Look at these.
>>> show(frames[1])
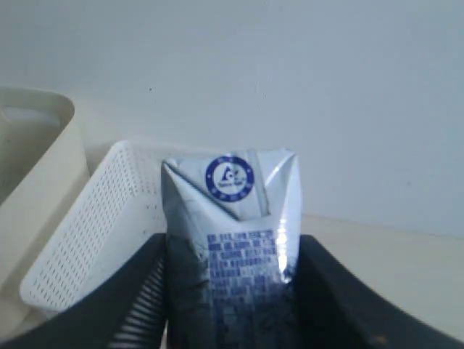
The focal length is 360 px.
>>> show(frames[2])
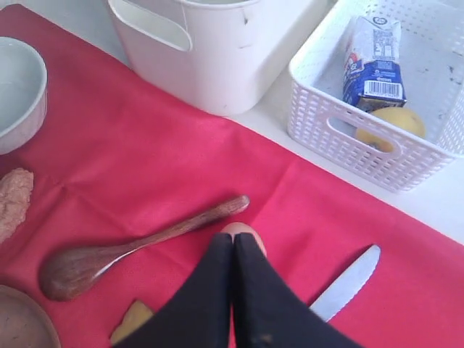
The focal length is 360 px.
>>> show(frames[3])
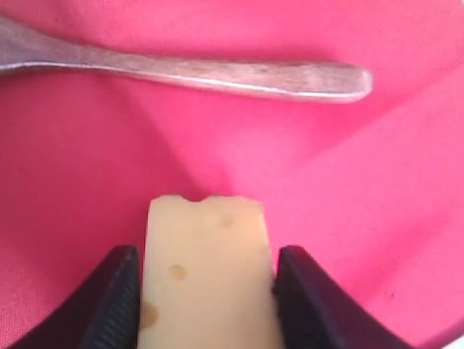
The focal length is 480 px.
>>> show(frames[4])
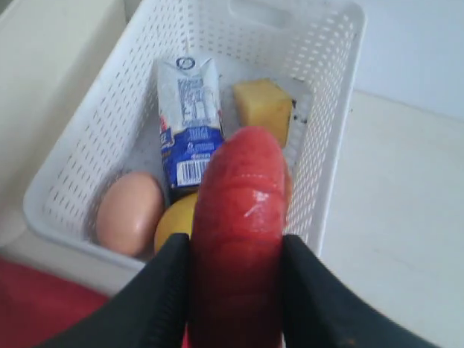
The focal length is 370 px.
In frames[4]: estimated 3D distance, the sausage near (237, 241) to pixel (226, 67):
26 centimeters
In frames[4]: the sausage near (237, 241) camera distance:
10 centimeters
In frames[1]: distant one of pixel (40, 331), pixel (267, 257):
pixel (267, 257)
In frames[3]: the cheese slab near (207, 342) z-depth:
10 centimeters
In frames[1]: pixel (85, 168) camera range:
44 centimeters
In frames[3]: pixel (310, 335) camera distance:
9 centimeters
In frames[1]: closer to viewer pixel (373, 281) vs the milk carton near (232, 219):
the milk carton near (232, 219)
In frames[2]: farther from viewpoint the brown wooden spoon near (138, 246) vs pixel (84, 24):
pixel (84, 24)
